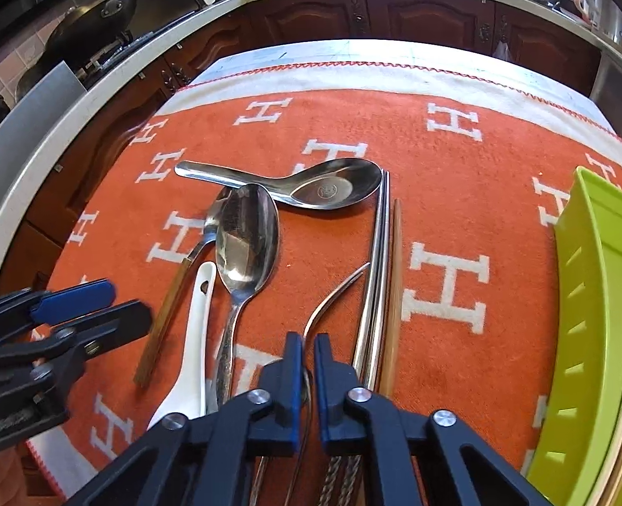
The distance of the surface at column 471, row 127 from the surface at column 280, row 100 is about 18 cm.
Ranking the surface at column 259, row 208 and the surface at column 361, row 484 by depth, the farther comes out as the surface at column 259, row 208.
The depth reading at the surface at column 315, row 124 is 21 cm.
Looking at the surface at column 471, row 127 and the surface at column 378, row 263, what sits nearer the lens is the surface at column 378, row 263.
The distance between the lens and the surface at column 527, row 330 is 11 cm.
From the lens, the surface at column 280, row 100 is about 24 cm away.
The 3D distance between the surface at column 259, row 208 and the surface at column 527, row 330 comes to 16 cm.
